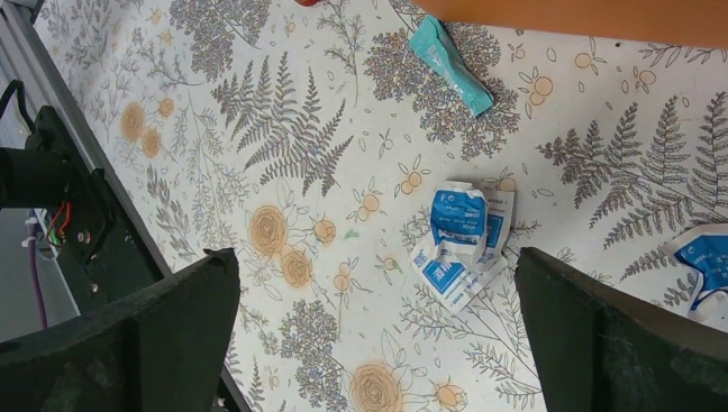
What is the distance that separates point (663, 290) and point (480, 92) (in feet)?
0.472

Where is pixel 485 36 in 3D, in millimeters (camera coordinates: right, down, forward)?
(74, -103, 291)

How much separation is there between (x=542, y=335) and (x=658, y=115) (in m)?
0.174

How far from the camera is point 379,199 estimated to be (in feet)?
1.084

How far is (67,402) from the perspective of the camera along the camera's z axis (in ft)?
0.231

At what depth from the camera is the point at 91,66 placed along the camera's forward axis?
1.766 feet

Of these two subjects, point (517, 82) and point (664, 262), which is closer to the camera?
point (664, 262)

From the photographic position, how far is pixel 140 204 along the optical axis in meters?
0.481

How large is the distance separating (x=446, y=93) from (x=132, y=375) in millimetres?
257

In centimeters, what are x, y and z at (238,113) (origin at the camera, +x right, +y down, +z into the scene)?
(-10.4, -7.7, 40.8)

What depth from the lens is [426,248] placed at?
307mm

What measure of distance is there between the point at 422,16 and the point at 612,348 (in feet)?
0.898

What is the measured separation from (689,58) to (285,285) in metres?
0.295

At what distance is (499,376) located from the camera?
0.282 m

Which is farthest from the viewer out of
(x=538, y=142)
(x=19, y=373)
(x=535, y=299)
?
(x=538, y=142)

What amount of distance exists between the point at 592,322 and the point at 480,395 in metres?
0.216

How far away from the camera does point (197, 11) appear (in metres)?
0.440

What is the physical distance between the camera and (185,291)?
111mm

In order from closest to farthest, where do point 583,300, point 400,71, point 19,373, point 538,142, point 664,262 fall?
point 19,373
point 583,300
point 664,262
point 538,142
point 400,71

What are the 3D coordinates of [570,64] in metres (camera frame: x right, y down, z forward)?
(0.114, -0.078, 0.263)

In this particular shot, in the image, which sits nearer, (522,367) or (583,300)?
(583,300)

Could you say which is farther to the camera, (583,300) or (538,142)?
(538,142)

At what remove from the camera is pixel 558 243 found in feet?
0.871
